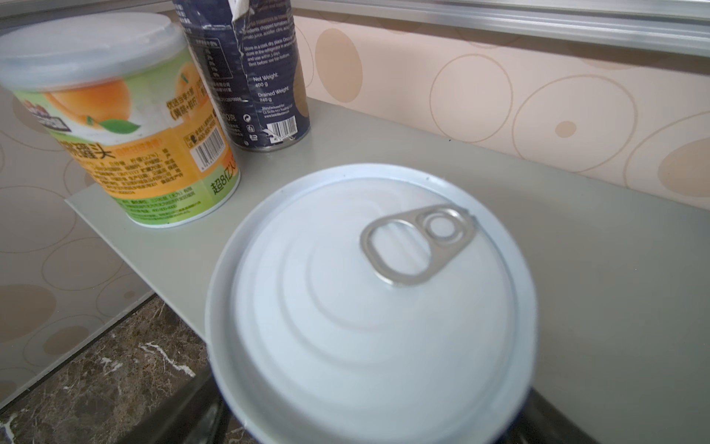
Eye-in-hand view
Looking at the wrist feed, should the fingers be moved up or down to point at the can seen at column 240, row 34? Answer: Up
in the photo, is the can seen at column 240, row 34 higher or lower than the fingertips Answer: Higher
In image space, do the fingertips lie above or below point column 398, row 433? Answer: Above
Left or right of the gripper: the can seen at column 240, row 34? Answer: Left
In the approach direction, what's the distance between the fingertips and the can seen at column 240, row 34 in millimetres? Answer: 115 millimeters
